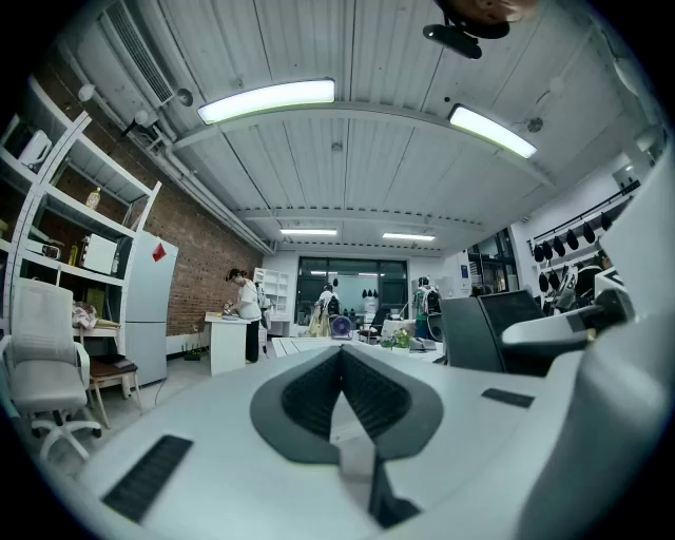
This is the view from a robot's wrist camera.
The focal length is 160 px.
Input: How far away does the surface at 300,150 sit from the point where this was shot?
A. 2.74 metres B. 1.04 metres C. 1.69 metres
Output: C.
Input: Along the viewing direction, how far away is the surface at 459,191?
A. 3.84 metres B. 6.98 metres C. 1.16 metres D. 2.11 metres
Output: D.
Input: From where the camera stands, is the surface at 268,158 or the surface at 211,272 closer?
A. the surface at 211,272 B. the surface at 268,158
Output: B.
Input: So how far away from us is the surface at 468,242 in this picture?
A. 3.75 metres B. 16.41 metres C. 1.79 metres D. 7.84 metres
Output: A.
